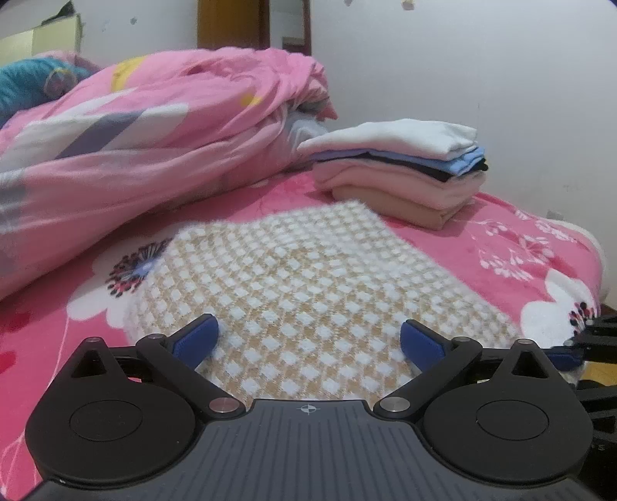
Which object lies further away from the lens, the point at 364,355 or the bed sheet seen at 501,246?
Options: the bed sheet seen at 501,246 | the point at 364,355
the bed sheet seen at 501,246
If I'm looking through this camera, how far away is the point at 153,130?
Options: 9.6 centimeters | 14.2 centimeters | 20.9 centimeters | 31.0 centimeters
31.0 centimeters
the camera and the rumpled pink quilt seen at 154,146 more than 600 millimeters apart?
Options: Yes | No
No
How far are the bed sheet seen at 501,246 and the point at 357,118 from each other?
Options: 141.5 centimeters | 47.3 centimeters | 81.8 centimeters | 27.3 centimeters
141.5 centimeters
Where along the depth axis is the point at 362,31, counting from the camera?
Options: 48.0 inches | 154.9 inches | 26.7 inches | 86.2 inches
48.0 inches
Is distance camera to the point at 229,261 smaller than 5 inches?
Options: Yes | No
No
